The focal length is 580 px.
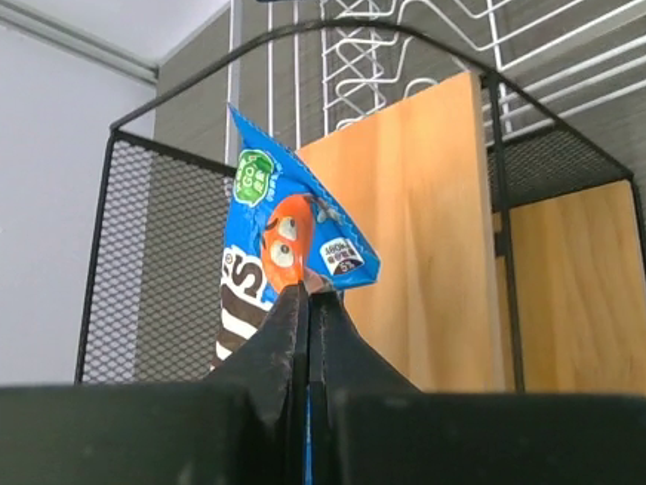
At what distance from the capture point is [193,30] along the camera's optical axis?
2.765 feet

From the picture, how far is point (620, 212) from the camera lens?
323 mm

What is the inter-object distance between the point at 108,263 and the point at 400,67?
0.514 m

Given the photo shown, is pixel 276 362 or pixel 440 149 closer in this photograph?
pixel 276 362

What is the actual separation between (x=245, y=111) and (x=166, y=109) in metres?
0.210

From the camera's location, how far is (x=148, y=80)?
3.009 ft

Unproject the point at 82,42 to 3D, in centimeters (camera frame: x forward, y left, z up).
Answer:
(84.0, 35.2, 29.2)

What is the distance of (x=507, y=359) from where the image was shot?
0.660 feet

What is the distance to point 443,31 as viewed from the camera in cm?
45.9

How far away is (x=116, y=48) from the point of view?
876 millimetres

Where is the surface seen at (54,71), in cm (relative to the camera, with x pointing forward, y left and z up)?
(81.6, 38.2, 24.2)

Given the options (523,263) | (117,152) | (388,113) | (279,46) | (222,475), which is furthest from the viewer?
(279,46)

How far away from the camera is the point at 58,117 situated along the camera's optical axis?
0.806 metres

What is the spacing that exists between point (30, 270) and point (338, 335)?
2.393 feet

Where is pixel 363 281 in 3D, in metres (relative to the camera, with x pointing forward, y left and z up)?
(0.138, -0.010, -0.009)

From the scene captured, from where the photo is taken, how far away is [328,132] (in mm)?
541

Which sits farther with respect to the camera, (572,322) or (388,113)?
(572,322)

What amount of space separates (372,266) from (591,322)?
232mm

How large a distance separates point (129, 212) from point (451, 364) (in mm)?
712

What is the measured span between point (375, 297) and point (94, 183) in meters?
0.684

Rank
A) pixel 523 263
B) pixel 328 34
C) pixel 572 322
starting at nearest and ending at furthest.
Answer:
1. pixel 572 322
2. pixel 523 263
3. pixel 328 34

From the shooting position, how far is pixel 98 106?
2.802ft

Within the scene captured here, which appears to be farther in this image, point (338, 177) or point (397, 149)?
point (338, 177)
